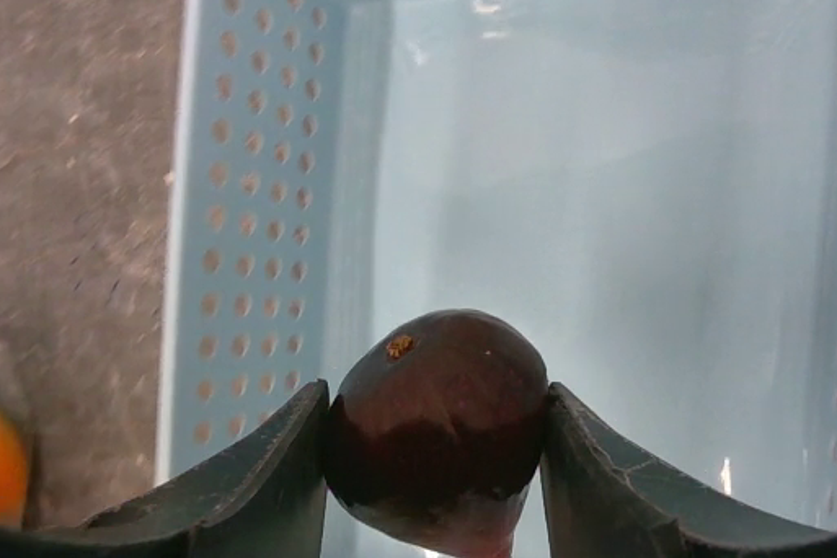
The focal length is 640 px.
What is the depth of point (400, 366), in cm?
12.5
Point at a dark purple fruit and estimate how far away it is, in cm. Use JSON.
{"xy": [438, 413], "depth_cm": 11.8}
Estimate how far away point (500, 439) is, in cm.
12.1
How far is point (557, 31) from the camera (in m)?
0.24
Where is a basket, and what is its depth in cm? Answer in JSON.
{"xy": [663, 146], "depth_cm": 22.5}
